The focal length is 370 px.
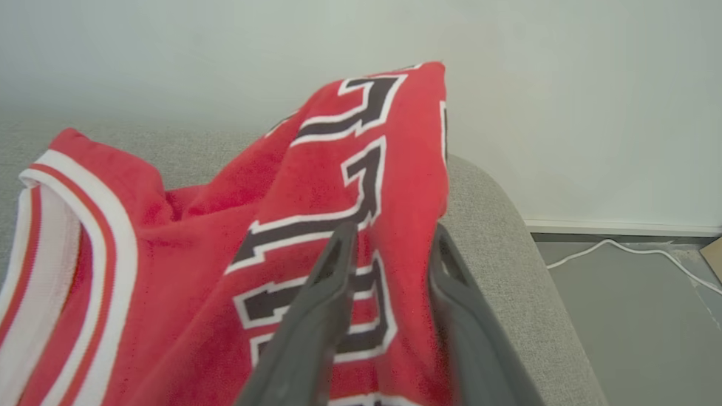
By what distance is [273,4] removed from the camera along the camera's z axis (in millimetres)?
324

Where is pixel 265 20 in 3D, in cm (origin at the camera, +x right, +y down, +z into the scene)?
(-8.6, -16.6, 33.5)

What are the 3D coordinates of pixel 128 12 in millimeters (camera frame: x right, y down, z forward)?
(-194, -159, 315)

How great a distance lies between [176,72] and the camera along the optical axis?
1.204ft

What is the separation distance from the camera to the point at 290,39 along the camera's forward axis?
0.35 meters

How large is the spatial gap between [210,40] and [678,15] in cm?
49.5

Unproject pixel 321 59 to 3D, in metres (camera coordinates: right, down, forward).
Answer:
(-0.039, -0.147, 0.375)

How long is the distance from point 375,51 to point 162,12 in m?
0.19

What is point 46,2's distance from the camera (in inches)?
11.79

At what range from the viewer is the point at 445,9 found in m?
0.34

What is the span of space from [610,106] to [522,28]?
202 millimetres

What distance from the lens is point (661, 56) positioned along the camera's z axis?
1.303 feet

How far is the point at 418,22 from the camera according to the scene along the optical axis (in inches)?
13.83

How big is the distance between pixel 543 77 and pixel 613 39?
84mm

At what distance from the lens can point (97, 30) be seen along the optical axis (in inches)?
12.74

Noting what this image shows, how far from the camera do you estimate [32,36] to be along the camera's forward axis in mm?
320
